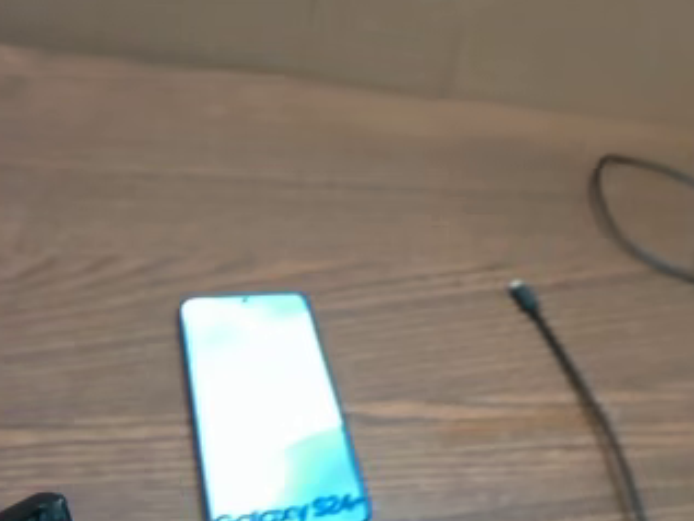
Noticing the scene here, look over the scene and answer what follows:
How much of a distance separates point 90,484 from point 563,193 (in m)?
0.451

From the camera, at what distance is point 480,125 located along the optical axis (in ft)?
2.248

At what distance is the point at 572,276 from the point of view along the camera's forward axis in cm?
53.0

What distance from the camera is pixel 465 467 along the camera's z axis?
0.382m

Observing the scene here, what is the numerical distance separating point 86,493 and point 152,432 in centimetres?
4.3

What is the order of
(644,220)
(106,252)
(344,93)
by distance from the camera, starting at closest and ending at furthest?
(106,252)
(644,220)
(344,93)

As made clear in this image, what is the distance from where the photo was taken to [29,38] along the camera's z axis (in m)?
0.631

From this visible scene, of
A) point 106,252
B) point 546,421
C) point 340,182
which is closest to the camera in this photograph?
point 546,421

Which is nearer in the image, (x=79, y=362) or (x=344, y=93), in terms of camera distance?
(x=79, y=362)

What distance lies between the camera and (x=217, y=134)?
0.579 metres

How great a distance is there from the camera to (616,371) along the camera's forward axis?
18.16 inches

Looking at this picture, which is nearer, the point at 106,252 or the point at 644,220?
the point at 106,252

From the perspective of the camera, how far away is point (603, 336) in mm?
486

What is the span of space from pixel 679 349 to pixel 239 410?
31.9 cm

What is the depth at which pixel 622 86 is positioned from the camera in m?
0.750

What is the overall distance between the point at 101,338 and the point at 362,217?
0.210 meters

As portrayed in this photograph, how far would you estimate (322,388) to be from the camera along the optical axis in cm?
39.3

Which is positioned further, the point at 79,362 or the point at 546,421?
the point at 546,421

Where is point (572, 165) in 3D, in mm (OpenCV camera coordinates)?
(216, -91, 663)

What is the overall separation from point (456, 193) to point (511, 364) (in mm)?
185

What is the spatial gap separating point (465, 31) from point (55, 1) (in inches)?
14.00

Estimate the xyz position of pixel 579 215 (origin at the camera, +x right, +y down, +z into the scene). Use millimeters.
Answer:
(201, -39, 598)

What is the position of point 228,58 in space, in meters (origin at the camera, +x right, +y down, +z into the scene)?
(-0.104, -0.183, 0.664)
